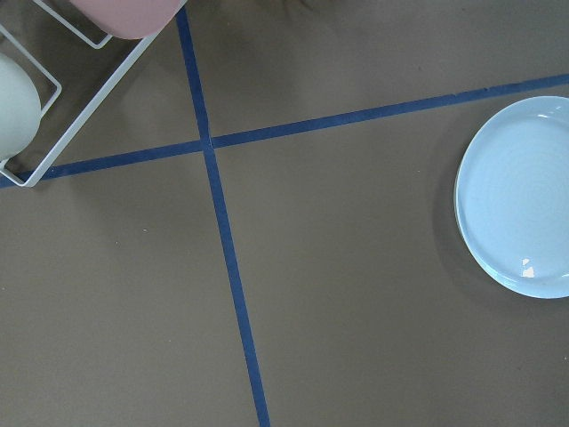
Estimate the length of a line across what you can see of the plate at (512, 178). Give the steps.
Physical span ~ 17.1 cm
Edge pixels: (511, 105), (511, 289)
Span in pixels = 289 - 105 = 184 px
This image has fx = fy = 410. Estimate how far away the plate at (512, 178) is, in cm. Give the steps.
Distance = focal length * physical span / span in pixels = 410 * 17.1 / 184 = 38.1 cm
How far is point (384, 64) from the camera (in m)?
0.379
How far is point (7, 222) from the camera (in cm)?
34.8
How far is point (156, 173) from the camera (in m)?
0.360
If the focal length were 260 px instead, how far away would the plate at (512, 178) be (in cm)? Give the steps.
Distance = focal length * physical span / span in pixels = 260 * 17.1 / 184 = 24.2 cm
